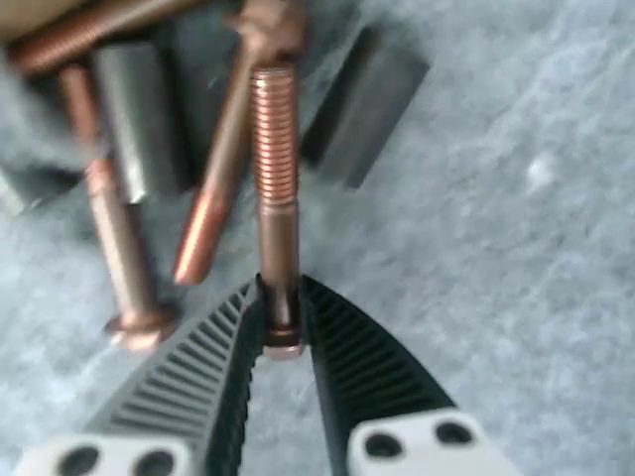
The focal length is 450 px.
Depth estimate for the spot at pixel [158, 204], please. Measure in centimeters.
Roughly 13.3 centimeters.
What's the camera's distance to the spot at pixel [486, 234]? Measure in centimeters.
12.4 centimeters, roughly.
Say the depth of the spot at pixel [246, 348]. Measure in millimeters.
That's 104 millimeters.
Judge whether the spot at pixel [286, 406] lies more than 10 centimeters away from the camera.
yes
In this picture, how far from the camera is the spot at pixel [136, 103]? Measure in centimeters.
11.3 centimeters from the camera.
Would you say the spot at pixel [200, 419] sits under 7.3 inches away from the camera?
yes
